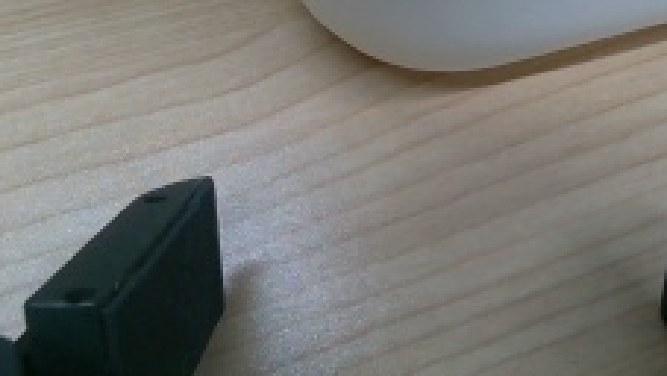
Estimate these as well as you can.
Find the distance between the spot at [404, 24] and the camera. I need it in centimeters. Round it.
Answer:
about 12 centimeters
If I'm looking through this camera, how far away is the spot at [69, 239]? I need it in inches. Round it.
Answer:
about 5 inches
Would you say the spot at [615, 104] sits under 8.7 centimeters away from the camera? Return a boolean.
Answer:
false
